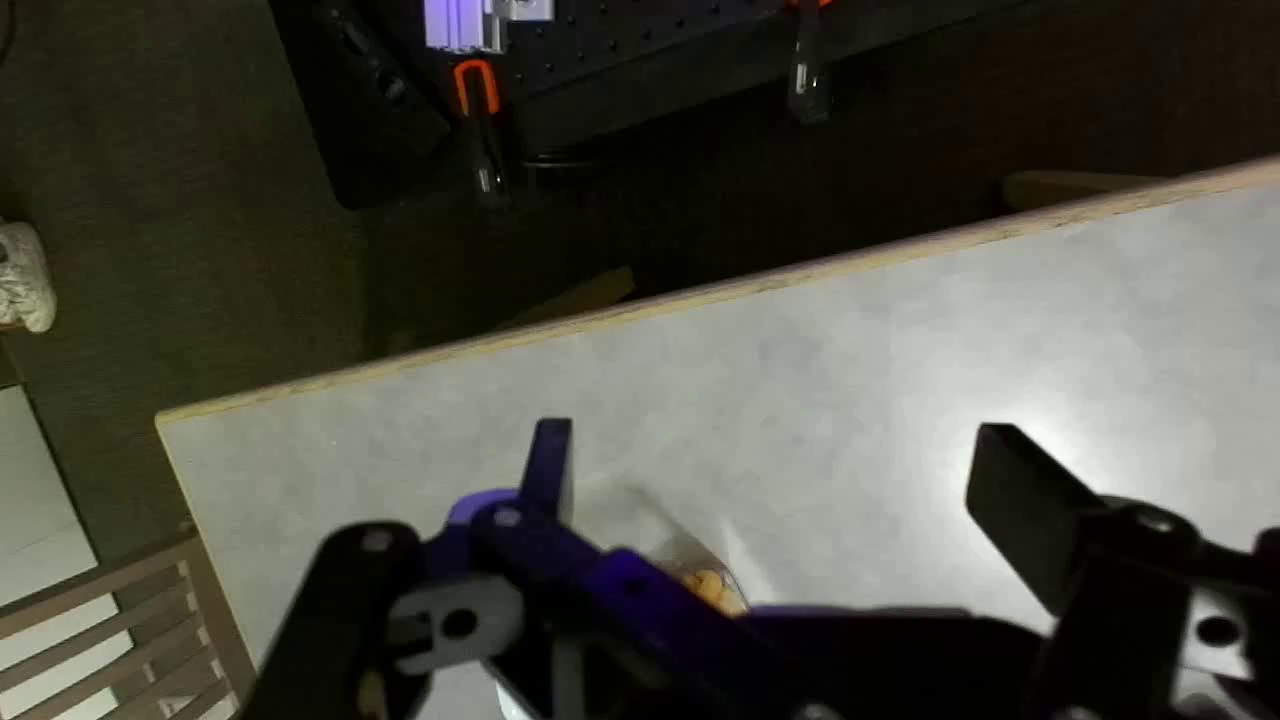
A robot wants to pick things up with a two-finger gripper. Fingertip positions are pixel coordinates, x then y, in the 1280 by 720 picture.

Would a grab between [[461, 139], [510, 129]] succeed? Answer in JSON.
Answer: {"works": true}

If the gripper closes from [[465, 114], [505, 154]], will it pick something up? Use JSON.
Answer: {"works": false, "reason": "too_narrow"}

